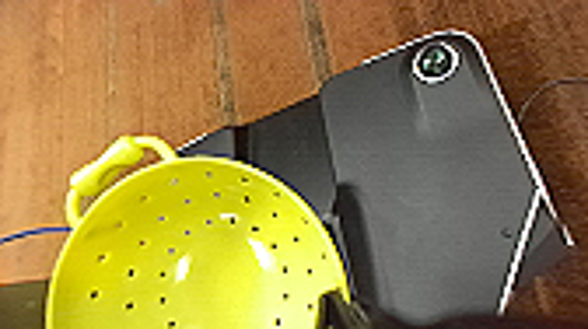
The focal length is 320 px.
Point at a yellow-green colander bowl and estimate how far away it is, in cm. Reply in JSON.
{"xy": [194, 257], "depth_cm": 16.5}
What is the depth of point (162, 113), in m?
1.10
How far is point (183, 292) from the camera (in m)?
0.16
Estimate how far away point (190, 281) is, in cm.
16.4
